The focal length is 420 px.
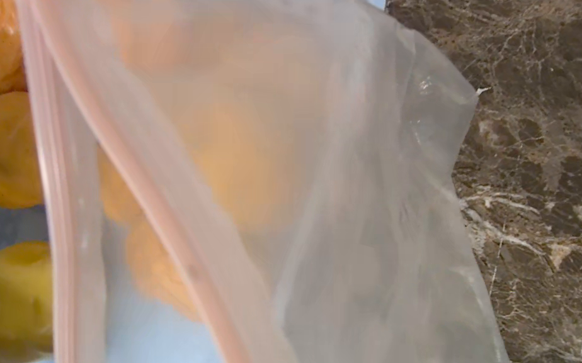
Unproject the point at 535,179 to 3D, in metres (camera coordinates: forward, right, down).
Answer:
(0.279, 0.159, 0.001)

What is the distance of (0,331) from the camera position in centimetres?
22.2

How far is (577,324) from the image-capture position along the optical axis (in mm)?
260

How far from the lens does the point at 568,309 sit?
0.859ft

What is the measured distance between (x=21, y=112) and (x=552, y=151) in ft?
1.051

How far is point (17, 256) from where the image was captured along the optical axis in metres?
0.232

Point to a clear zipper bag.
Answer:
(342, 273)

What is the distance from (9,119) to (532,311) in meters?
0.327

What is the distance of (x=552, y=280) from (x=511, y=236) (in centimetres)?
3.6

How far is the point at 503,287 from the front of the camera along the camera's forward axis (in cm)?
26.6

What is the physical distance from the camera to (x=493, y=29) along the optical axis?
0.300 m

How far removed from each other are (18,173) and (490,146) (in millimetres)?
286

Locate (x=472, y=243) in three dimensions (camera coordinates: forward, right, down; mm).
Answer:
(272, 118, 39)

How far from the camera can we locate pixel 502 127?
0.287m

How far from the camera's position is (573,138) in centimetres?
28.3
